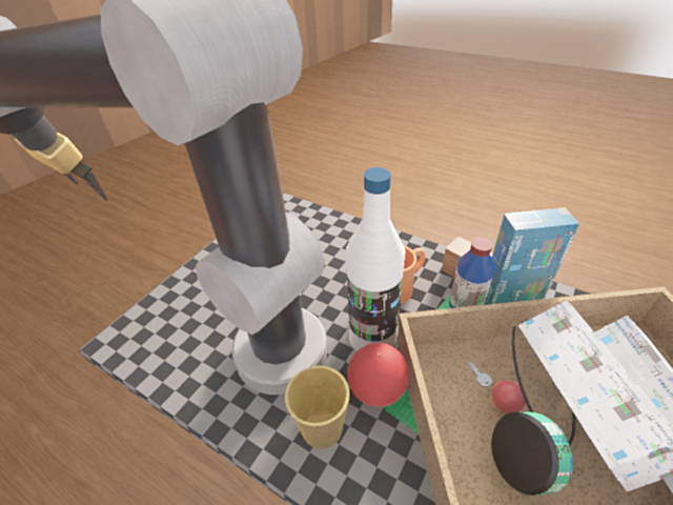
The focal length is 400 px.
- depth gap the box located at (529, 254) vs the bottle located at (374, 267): 10cm
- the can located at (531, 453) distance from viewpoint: 45cm
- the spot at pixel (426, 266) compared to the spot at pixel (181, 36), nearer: The spot at pixel (181, 36)
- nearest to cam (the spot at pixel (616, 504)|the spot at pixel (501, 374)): The spot at pixel (616, 504)
